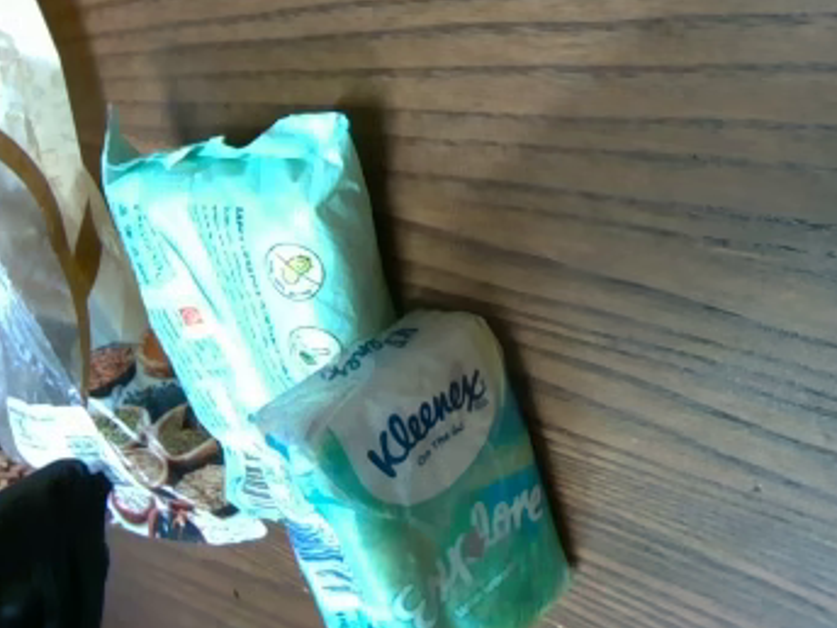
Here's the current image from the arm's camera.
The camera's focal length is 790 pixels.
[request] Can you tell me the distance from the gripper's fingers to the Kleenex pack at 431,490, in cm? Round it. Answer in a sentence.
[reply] I'd put it at 6 cm.
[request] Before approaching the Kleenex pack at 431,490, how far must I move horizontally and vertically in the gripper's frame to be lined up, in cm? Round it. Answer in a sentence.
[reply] Move 2 cm left and 4 cm down.
